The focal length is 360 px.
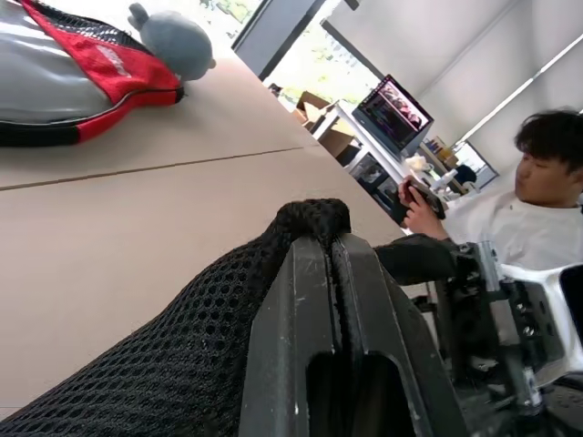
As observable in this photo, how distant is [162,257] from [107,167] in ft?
0.283

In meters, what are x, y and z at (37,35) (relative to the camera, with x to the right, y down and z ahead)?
(-0.210, -0.152, 0.291)

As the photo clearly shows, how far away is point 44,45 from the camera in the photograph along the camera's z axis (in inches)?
11.23

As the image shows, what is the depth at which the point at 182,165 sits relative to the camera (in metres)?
0.326

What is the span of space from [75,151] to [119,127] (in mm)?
61

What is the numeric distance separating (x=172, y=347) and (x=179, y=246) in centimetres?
16.6

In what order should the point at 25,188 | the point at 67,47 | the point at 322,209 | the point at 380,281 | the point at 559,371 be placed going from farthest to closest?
1. the point at 67,47
2. the point at 25,188
3. the point at 559,371
4. the point at 322,209
5. the point at 380,281

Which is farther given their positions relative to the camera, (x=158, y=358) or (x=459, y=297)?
(x=459, y=297)

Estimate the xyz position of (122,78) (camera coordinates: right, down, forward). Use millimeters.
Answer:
(-152, -127, 318)

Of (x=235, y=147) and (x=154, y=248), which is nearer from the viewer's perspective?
(x=154, y=248)

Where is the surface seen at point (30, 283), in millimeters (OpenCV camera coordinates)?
(-124, 30, 167)

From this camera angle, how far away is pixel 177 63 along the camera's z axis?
1.355ft

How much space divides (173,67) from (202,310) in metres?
0.396

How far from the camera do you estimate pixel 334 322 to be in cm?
6.3

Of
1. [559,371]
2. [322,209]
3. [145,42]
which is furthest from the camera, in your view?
[145,42]

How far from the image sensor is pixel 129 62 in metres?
0.348

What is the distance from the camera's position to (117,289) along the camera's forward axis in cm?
19.6

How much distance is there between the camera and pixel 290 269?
0.245 feet

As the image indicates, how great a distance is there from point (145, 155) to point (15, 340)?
0.185m

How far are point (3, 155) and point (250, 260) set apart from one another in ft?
0.659

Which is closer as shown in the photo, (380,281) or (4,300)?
(380,281)

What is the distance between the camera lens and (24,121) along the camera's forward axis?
0.725ft

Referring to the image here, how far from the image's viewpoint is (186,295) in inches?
4.16
